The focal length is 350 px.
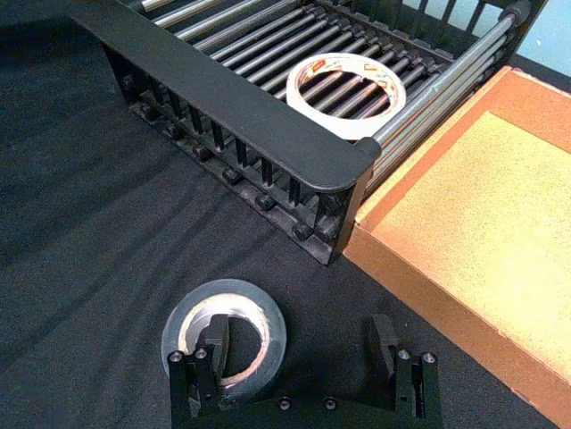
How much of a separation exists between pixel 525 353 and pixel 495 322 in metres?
0.048

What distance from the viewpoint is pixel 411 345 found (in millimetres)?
190

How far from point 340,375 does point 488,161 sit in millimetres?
199

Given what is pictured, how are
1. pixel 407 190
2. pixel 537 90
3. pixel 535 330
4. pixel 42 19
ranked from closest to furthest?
1. pixel 535 330
2. pixel 407 190
3. pixel 537 90
4. pixel 42 19

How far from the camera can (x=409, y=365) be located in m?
0.149

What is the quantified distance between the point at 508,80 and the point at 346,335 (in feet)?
0.794

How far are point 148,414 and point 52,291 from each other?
0.306 ft

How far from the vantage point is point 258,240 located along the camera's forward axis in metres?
0.224

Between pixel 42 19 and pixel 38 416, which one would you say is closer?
pixel 38 416

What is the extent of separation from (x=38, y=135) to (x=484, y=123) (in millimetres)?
362

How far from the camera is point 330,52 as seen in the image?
33.1 cm

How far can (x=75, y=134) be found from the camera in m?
0.275

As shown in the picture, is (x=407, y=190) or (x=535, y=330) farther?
(x=407, y=190)

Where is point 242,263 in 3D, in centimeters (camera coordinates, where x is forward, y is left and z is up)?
(21.5, 2.8, -2.7)

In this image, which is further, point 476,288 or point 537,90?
point 537,90

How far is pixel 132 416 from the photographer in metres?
0.169

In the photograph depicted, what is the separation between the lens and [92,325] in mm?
192

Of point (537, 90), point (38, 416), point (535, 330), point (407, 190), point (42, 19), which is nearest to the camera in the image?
point (38, 416)

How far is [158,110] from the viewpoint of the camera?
271 mm

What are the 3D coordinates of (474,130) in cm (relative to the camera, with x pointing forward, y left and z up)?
(28.8, -15.4, 7.3)

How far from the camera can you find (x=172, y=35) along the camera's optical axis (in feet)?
0.644

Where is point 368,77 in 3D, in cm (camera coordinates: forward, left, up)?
(30.1, -7.0, 12.2)

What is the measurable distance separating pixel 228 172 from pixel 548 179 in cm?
23.5
